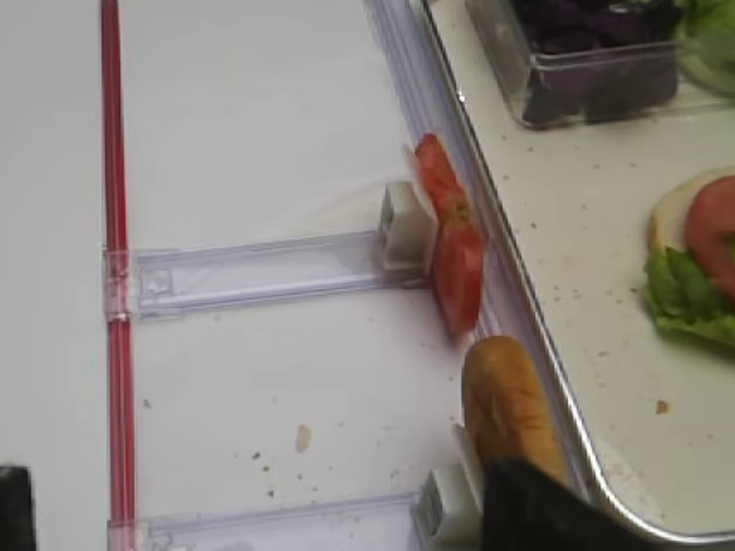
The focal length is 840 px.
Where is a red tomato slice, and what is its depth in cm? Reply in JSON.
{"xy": [460, 245], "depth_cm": 34.8}
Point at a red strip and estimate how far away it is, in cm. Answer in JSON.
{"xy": [123, 431], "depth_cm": 36.4}
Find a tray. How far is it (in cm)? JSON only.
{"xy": [685, 431], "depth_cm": 35.2}
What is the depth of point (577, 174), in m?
0.433
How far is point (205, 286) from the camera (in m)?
0.405
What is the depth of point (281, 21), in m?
0.514
